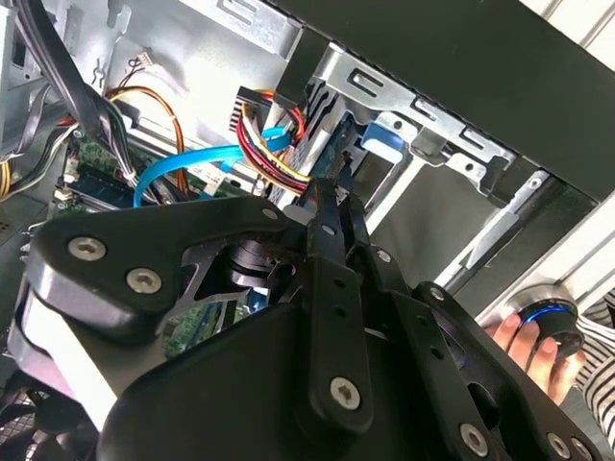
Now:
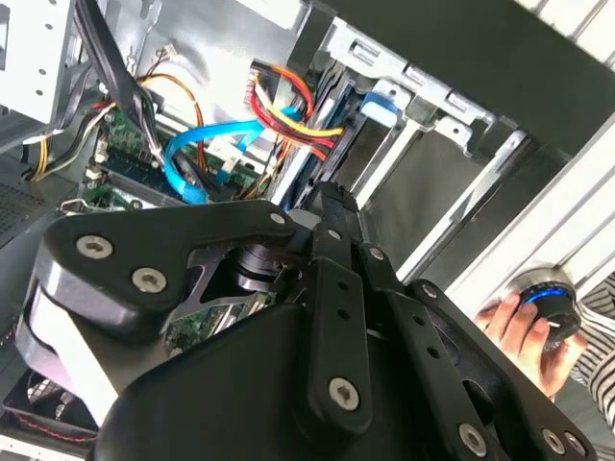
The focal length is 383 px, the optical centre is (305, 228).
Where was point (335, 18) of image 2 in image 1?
[331, 44]
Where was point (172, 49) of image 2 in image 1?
[147, 58]
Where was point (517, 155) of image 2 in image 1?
[539, 196]
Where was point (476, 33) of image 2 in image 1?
[500, 62]
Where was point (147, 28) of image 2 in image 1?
[116, 38]
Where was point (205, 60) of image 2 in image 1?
[184, 71]
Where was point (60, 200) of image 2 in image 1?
[26, 223]
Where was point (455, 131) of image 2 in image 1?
[469, 166]
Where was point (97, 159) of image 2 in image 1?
[66, 179]
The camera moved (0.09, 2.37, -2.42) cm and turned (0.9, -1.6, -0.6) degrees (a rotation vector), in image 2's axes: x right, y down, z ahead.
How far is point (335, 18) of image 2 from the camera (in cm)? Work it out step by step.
Same point in image 1: (331, 44)
Lens distortion: small
Corrected for the turn = (331, 44) rotated by (-0.9, 1.6, 0.6) degrees = (343, 51)
Shift in y = 51 − 18 = 33 px
Pixels from centre = 51 − 228 = -177 px
Depth = (focal length × move down − pixels from centre × move ahead) ÷ shift = (383 × 2.37 − (-177) × (-2.42)) ÷ 33 = (907.71 − 428.34) ÷ 33 = 479.37 ÷ 33 = 14.5 cm
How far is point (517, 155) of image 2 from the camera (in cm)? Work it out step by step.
Same point in image 1: (539, 196)
Lens distortion: small
Corrected for the turn = (539, 196) rotated by (-0.9, 1.6, 0.6) degrees = (554, 204)
Shift in y = 204 − 155 = 49 px
Pixels from centre = 204 − 228 = -24 px
Depth = (focal length × move down − pixels from centre × move ahead) ÷ shift = (383 × 2.37 − (-24) × (-2.42)) ÷ 49 = (907.71 − 58.08) ÷ 49 = 849.63 ÷ 49 = 17.3 cm
